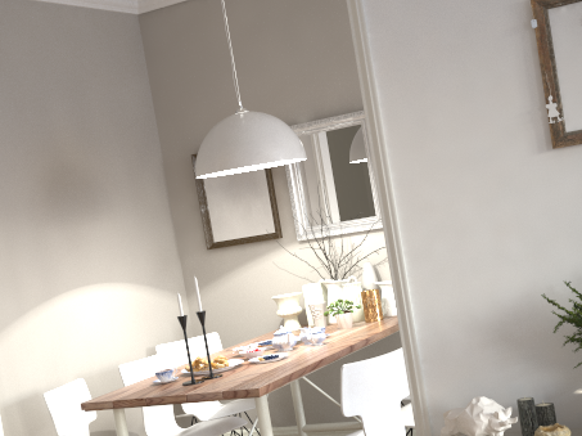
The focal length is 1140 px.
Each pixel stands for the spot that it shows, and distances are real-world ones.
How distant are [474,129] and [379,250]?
2.50 m

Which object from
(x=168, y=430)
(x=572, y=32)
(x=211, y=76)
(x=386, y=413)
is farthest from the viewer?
(x=211, y=76)

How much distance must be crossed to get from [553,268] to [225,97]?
3205mm

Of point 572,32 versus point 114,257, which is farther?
point 114,257

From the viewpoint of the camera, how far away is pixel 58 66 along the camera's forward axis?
5.94m

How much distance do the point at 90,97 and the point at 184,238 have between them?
1.05 meters

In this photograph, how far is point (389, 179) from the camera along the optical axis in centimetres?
387

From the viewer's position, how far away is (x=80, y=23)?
6.18m

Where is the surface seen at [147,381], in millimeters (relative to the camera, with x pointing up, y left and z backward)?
(-733, 646, -5055)

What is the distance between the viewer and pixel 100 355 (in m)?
5.88

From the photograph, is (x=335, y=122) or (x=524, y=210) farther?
(x=335, y=122)

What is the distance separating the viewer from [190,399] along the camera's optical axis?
4.45 meters

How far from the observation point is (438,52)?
12.4 ft

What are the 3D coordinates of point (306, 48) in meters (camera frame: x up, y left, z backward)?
(0.92, -0.08, -6.29)

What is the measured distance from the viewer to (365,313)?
598 cm

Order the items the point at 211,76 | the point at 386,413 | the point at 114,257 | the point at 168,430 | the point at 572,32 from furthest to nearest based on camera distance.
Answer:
the point at 211,76
the point at 114,257
the point at 168,430
the point at 386,413
the point at 572,32

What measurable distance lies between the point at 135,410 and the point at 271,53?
2.10 m

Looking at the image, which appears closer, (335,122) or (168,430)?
(168,430)

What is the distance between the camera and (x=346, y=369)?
4.32 meters

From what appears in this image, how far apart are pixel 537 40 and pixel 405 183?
62cm

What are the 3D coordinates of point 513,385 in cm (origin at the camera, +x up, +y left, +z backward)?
(-55, -72, -375)

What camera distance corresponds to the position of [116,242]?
6167 millimetres

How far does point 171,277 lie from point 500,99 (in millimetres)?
3293
